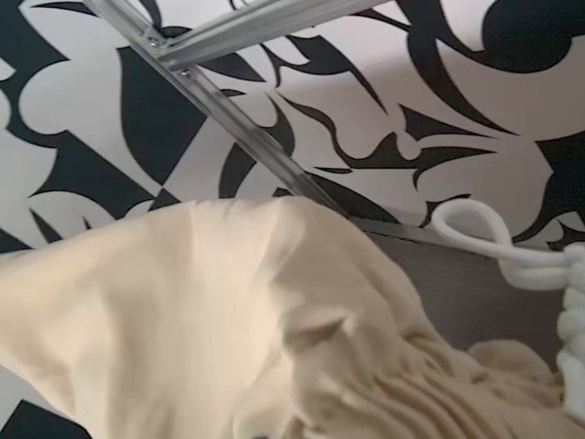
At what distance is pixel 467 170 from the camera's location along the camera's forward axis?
0.615m

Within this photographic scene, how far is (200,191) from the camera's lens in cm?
86.7

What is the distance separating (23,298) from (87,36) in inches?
20.31

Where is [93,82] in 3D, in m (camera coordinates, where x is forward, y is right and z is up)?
(0.760, -0.276, 0.181)

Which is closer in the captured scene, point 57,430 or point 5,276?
point 5,276

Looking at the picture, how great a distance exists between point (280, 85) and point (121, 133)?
0.822 feet

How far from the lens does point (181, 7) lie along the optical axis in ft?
2.177

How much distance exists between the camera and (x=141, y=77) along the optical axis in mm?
795

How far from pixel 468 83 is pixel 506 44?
0.070 m

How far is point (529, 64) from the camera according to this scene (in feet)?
1.359

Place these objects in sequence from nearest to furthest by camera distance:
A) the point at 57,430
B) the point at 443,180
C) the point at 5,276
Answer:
the point at 5,276
the point at 443,180
the point at 57,430

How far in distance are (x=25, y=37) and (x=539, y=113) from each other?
63.2 centimetres

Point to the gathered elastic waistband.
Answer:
(418, 430)

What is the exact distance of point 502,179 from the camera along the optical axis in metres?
0.589

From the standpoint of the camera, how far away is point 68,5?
2.397 ft

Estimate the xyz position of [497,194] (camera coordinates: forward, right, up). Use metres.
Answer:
(0.622, 0.243, 0.028)

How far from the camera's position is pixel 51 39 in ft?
2.380
